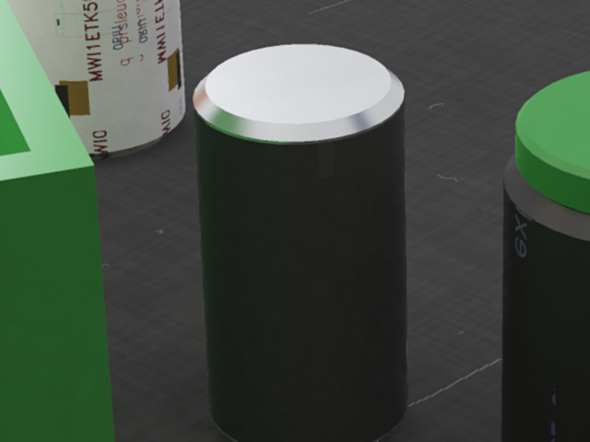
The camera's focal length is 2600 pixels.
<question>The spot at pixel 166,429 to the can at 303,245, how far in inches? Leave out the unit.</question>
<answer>3.9</answer>
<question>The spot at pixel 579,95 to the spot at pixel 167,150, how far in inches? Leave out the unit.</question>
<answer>11.6</answer>
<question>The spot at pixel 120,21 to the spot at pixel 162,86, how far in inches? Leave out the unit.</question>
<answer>1.5</answer>
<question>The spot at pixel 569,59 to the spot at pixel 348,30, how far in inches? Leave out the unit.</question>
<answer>4.0</answer>
